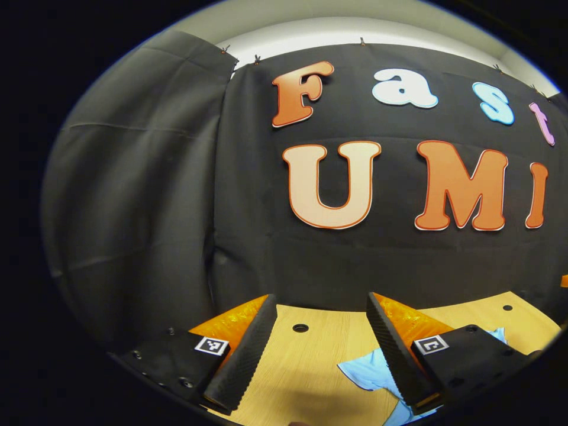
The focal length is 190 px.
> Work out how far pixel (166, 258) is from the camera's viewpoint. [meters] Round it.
0.53
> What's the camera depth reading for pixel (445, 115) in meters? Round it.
0.35
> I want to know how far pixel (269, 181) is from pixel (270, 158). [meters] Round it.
0.10
